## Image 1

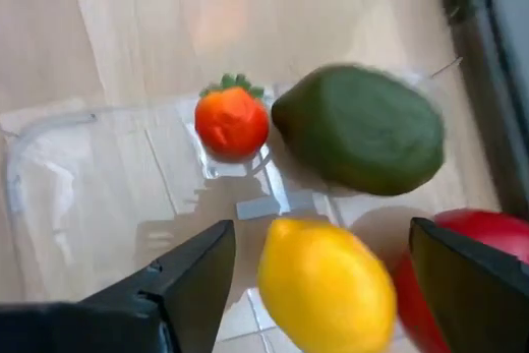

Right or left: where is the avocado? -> right
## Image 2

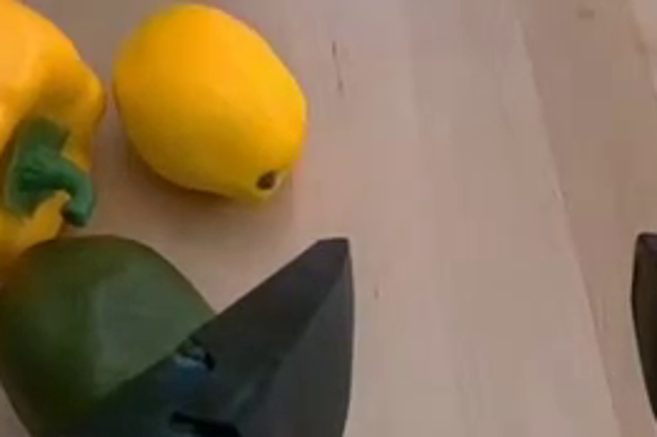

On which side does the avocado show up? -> left
